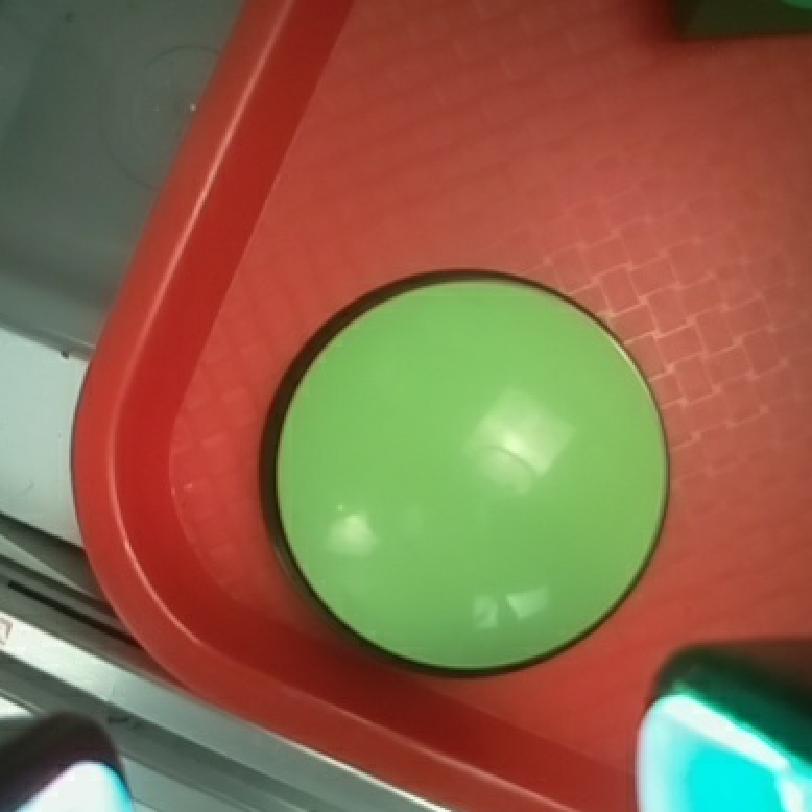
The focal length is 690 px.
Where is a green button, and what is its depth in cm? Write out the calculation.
Position in the image: (464, 466)
Edges: (325, 329), (609, 613)
Size in pixels = sqrt((609 - 325)**2 + (613 - 329)**2) = 402 px
Physical size ~ 7.3 cm
Depth = focal length * physical size / size in pixels = 690 * 7.3 / 402 = 12.5 cm
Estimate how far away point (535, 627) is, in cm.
12.2
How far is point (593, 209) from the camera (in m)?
0.152
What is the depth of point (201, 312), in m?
0.152
